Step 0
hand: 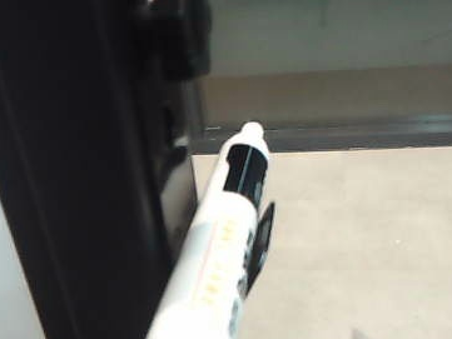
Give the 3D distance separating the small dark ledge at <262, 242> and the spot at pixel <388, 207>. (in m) 1.486
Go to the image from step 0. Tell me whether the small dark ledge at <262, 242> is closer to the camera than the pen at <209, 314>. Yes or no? no
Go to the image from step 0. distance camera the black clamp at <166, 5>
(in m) 0.092
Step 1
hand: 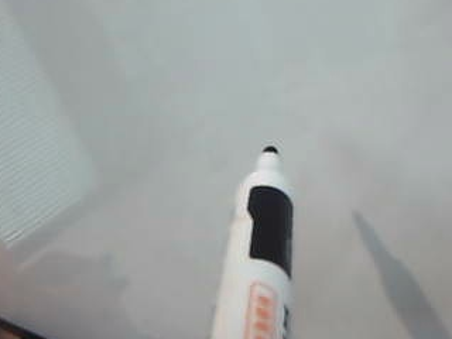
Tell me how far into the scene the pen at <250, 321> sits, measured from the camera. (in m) 0.112
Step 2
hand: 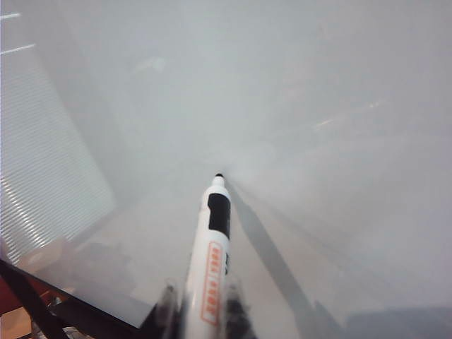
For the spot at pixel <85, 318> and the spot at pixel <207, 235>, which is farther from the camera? spot at pixel <85, 318>
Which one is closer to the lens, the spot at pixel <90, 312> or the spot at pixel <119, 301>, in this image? spot at pixel <119, 301>
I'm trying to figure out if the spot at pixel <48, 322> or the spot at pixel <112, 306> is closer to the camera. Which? spot at pixel <112, 306>
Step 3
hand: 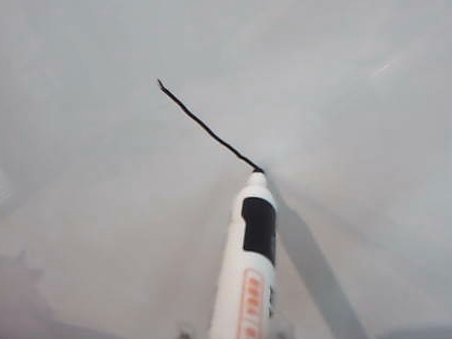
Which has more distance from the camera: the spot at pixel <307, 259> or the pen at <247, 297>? spot at pixel <307, 259>
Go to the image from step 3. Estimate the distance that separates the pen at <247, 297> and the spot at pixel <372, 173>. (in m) 0.072
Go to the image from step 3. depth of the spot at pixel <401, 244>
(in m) 0.170
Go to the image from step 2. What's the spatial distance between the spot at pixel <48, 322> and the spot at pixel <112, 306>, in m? 0.635
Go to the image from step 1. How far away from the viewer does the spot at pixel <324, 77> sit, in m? 0.215
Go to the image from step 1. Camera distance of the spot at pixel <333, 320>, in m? 0.281
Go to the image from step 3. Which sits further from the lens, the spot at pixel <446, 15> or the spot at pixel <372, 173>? spot at pixel <372, 173>
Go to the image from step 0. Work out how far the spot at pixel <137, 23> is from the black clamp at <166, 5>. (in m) 0.006
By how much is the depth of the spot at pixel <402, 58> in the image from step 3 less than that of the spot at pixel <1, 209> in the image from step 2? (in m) 0.441
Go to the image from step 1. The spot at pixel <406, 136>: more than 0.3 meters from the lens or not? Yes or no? no
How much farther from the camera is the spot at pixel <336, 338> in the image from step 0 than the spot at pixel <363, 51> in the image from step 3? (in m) 1.028
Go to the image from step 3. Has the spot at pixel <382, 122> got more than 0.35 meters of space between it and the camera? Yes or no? no
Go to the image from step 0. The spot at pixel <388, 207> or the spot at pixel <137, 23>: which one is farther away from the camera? spot at pixel <388, 207>
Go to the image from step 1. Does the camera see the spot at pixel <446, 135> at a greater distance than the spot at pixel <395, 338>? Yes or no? no
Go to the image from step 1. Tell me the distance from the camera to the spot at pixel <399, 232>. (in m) 0.225
